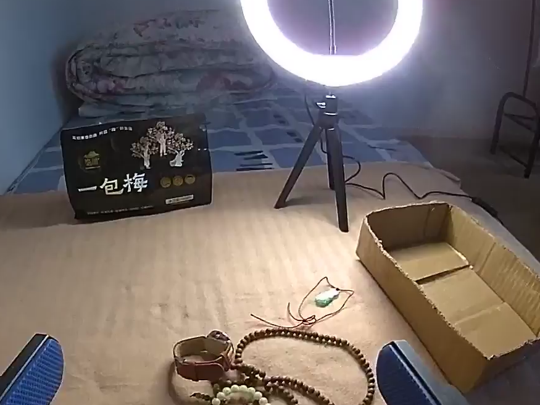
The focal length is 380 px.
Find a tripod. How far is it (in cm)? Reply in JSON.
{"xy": [325, 125], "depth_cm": 53.9}
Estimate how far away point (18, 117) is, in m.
0.853
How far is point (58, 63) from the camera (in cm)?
113.2
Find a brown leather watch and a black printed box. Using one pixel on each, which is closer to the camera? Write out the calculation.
Brown leather watch: pixel (199, 348), depth ≈ 37.5 cm
Black printed box: pixel (123, 164), depth ≈ 58.1 cm
Comparison: 37.5 < 58.1
Closer to the camera: brown leather watch
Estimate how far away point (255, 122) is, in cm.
106.4
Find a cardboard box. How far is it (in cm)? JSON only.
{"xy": [476, 306], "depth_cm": 38.7}
